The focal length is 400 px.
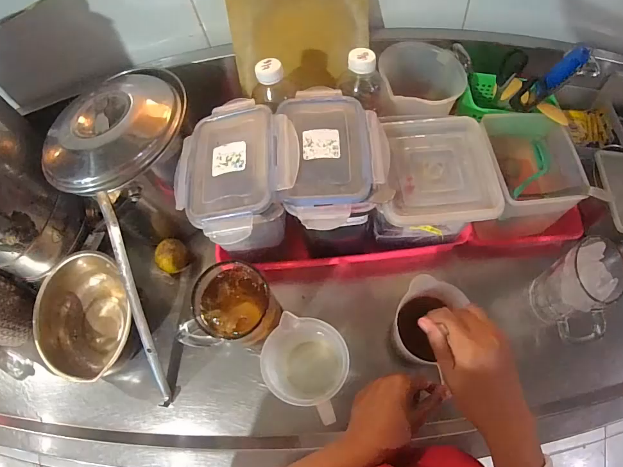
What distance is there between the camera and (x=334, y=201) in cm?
40.4

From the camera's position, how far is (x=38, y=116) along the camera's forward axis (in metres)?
0.548

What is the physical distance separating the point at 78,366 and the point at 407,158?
0.562m

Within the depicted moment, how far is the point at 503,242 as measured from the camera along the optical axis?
0.513 m

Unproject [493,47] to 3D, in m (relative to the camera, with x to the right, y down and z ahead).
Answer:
(0.274, -0.291, 0.513)

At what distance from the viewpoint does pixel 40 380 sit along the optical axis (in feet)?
1.755

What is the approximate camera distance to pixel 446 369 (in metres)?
0.340

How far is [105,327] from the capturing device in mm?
563

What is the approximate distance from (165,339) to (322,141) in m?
0.370

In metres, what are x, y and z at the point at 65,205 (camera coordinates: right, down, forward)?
(-0.364, -0.050, 0.505)

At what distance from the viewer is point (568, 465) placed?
1102mm

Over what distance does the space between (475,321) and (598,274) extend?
20.7 cm

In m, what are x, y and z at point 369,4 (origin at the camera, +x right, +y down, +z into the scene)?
(0.079, -0.322, 0.483)

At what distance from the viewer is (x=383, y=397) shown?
0.376 meters

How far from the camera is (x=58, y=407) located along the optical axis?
0.511 m

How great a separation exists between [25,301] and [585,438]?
5.857 ft

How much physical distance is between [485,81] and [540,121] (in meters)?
0.102
